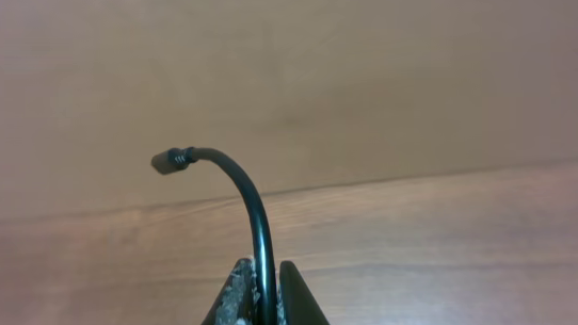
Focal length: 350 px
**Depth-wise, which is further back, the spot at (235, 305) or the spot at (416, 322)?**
It would be the spot at (416, 322).

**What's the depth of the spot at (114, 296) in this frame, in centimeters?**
63.3 cm from the camera.

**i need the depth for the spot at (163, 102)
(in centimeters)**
Roughly 50.9 cm from the viewpoint.

